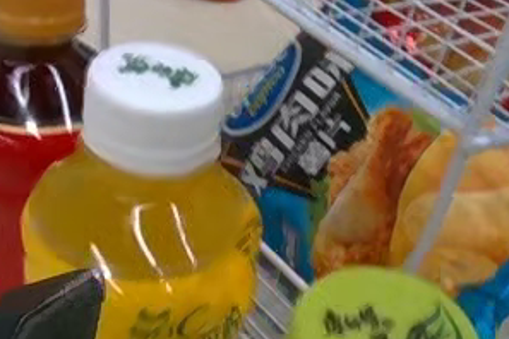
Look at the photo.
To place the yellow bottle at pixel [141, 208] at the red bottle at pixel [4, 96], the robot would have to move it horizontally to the left in the image.
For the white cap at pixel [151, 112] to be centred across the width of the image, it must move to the right.
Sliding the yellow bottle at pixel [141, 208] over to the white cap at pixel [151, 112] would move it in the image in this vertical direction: up.
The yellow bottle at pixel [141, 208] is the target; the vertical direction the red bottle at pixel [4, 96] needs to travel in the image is down.
